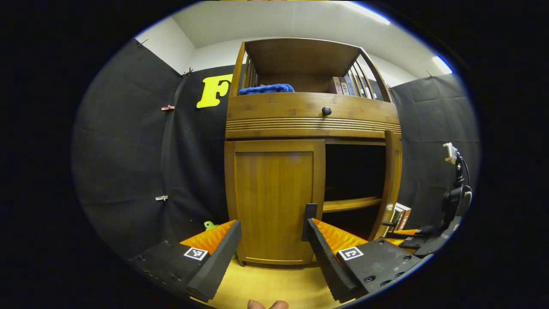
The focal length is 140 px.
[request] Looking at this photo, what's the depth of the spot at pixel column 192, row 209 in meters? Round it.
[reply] around 0.81 m
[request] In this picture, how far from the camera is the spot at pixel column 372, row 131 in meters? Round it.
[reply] around 0.32 m
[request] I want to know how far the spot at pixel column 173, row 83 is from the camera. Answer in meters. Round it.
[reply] around 0.72 m
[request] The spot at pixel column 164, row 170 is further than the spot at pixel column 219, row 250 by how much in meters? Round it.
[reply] around 0.66 m
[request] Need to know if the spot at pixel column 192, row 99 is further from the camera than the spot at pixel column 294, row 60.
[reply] yes
